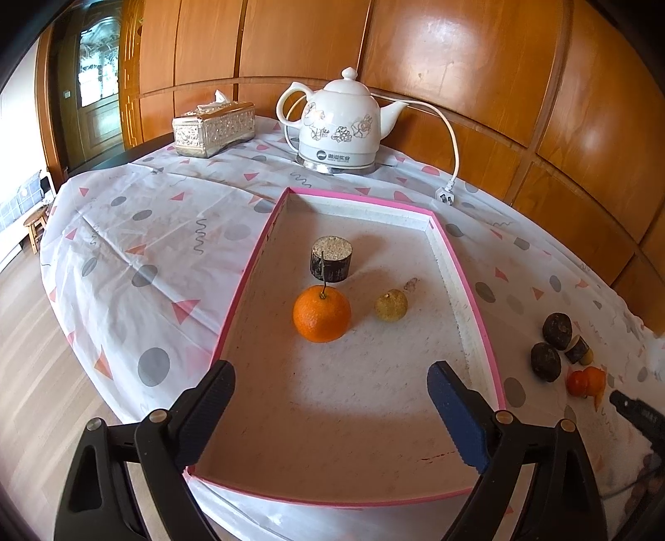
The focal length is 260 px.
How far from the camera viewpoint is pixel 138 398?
5.47 inches

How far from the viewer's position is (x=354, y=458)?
12.9cm

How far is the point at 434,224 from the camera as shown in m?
0.28

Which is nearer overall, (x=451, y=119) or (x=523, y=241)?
(x=523, y=241)

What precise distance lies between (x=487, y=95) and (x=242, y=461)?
0.61 meters

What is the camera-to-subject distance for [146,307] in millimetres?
179

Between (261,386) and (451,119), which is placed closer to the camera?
(261,386)

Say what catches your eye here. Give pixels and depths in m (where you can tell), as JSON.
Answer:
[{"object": "small yellowish-green fruit", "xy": [391, 305], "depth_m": 0.189}, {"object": "short stem", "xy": [323, 279]}, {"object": "white speckled floor", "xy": [388, 374], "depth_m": 0.171}, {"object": "silver embossed tissue box", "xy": [213, 127], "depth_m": 0.401}]

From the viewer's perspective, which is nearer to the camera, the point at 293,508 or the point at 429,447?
the point at 293,508

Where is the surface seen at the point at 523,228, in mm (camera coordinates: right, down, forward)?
(382, -120, 388)

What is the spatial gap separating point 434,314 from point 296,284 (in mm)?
126

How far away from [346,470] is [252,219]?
0.886 feet

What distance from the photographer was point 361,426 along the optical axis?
144mm

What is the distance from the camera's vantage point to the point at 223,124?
41.9 cm

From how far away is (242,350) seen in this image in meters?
0.17

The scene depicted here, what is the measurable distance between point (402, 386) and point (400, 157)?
458 mm

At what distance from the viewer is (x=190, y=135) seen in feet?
1.30

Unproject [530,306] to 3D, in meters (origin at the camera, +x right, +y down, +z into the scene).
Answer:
(0.262, 0.022, 0.259)
